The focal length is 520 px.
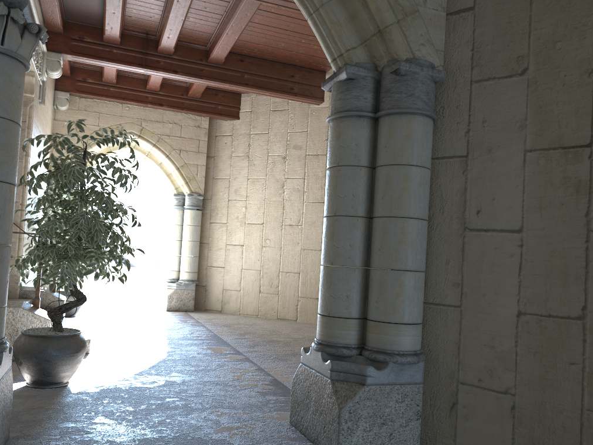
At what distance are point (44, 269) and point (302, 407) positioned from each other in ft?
5.60

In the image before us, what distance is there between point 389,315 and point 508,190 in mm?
738

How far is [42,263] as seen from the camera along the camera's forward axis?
310cm

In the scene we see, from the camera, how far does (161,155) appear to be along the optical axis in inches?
302

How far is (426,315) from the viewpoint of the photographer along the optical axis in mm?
2410

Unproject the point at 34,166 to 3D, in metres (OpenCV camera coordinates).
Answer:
(-1.52, -0.32, 3.03)

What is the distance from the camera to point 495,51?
2.33 m

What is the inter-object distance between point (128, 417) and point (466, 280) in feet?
5.82

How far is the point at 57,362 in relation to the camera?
9.69ft

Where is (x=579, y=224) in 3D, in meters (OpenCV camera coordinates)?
(1.11, 0.01, 2.03)

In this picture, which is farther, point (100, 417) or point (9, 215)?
point (100, 417)

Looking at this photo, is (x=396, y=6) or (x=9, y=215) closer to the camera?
(x=9, y=215)

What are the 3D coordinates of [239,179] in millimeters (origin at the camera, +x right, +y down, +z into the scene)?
(-860, -646, 7853)

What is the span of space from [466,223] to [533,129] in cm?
47

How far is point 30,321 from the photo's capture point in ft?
12.1

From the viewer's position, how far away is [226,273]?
7.79 meters

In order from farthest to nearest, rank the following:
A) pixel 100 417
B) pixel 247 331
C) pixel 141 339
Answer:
pixel 247 331 → pixel 141 339 → pixel 100 417

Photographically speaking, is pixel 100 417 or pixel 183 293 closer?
pixel 100 417

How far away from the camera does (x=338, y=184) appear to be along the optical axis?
241cm

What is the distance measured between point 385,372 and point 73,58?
17.2 feet

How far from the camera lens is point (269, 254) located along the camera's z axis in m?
7.53

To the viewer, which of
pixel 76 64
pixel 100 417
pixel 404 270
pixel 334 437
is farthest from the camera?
pixel 76 64

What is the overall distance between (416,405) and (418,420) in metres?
0.07
